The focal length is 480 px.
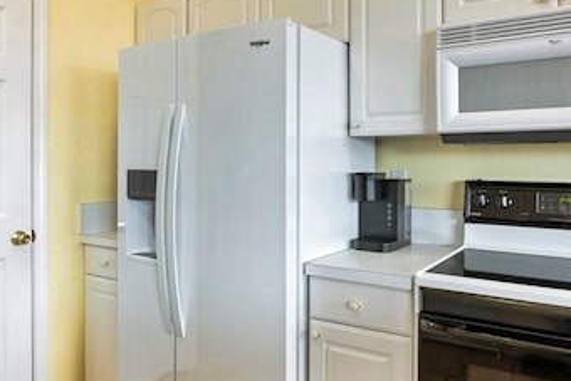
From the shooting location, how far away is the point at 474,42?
1636 millimetres

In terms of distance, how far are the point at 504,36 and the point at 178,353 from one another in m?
1.69

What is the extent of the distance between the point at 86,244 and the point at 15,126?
2.13 feet

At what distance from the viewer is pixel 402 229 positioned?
202cm

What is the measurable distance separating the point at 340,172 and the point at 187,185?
61 centimetres

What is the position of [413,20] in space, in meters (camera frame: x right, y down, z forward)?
(0.50, -0.66, 1.80)

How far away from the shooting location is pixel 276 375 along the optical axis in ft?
5.63

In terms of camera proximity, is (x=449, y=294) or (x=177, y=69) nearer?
(x=449, y=294)

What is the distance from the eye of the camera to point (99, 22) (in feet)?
8.41

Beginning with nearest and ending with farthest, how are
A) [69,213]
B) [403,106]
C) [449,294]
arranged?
[449,294] → [403,106] → [69,213]

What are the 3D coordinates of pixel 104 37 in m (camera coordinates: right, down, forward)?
(-0.96, -0.82, 2.59)

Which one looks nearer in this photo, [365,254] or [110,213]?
[365,254]

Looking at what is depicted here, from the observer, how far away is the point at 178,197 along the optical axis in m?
1.90

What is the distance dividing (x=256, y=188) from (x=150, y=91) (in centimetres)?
67

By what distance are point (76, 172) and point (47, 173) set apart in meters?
0.15

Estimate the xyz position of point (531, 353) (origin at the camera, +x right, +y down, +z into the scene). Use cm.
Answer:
(69, 45, 134)

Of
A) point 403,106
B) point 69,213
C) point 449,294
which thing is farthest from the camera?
point 69,213

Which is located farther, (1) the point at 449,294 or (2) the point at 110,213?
(2) the point at 110,213

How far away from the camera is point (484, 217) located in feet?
6.28

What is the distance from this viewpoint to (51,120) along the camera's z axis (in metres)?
2.36

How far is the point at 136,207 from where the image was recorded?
7.03 ft

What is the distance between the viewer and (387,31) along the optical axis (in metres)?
1.86

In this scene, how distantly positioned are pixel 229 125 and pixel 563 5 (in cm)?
121
